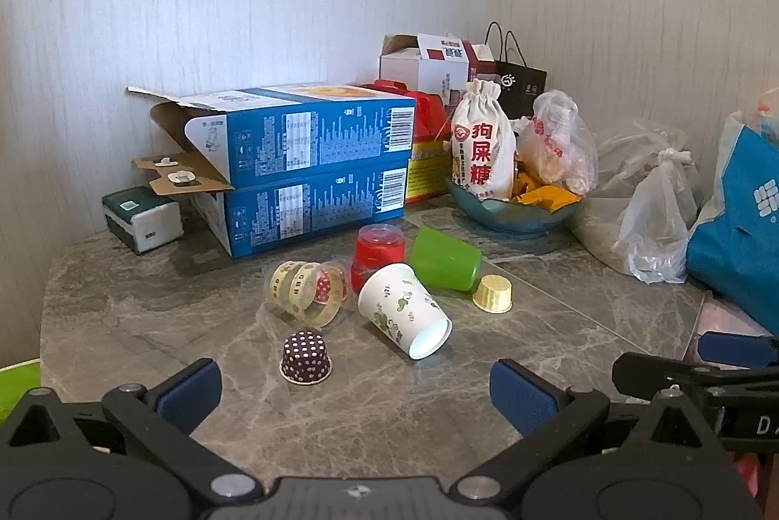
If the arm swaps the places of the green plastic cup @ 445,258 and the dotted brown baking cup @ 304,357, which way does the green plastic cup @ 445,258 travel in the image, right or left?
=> Left
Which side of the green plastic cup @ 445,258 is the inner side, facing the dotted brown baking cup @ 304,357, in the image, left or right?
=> Left
